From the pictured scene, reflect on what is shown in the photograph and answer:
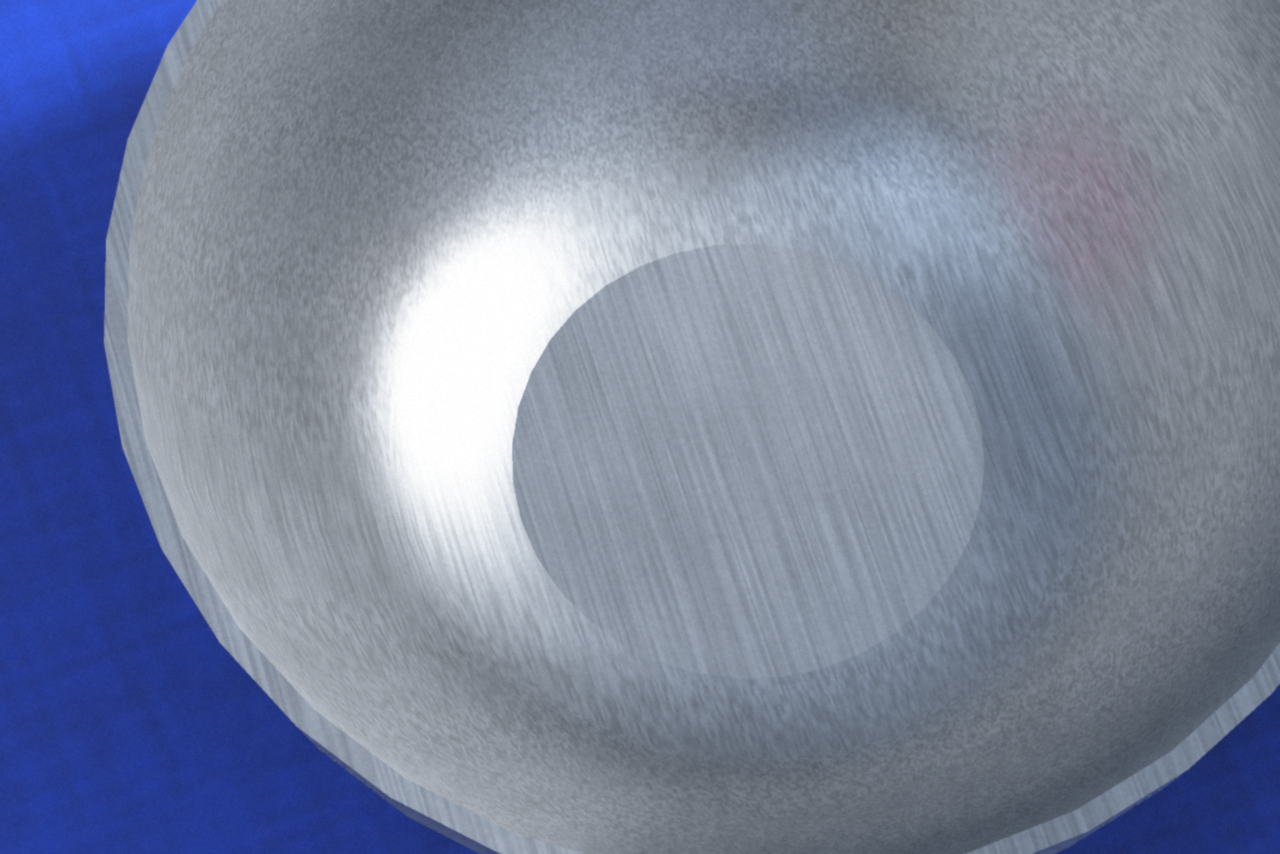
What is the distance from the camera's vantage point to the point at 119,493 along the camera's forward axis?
55.1 centimetres

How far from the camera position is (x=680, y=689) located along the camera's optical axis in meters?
0.534

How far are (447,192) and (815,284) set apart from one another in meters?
0.056

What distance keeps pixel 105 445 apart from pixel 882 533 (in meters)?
0.113

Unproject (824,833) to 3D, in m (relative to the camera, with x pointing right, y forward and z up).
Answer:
(0.025, 0.508, -0.054)

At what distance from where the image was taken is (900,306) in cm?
55.8

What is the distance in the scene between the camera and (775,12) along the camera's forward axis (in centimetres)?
55.8

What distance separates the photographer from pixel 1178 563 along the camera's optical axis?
1.718ft

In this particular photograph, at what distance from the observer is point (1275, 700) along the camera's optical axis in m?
0.539

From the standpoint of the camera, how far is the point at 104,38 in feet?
1.904

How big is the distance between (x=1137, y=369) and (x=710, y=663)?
7.4 cm

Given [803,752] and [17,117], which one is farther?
[17,117]

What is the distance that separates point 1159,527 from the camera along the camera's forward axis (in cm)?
53.0

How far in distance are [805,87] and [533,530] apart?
7.8 centimetres

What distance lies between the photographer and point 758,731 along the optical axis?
53.0 centimetres

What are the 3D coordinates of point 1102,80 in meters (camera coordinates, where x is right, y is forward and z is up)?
(0.066, 0.544, 0.049)

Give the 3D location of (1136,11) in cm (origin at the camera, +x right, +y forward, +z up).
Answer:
(7.0, 53.6, 5.8)

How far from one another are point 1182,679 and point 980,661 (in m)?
0.038

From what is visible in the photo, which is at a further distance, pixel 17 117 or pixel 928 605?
pixel 17 117

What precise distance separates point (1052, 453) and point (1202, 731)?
8.6cm
